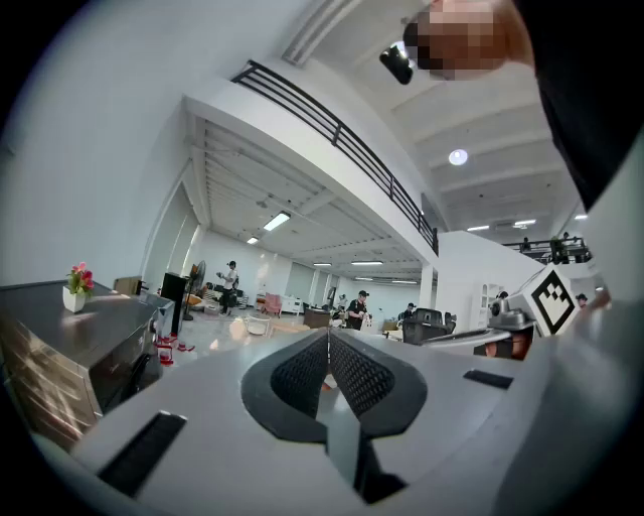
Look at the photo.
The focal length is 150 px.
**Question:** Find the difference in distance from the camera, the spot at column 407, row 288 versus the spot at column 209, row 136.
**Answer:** Looks like 5.12 m.

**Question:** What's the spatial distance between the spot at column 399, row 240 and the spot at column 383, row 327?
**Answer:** About 5.48 m.

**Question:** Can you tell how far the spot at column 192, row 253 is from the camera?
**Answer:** 4.26 m, roughly.

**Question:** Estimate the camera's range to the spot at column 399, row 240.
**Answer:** About 2.79 m.

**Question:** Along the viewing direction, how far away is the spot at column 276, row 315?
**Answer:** About 5.85 m.

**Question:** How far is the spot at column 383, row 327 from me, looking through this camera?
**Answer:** Roughly 6.59 m.

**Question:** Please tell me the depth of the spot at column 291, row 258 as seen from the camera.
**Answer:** 6.29 m or so.

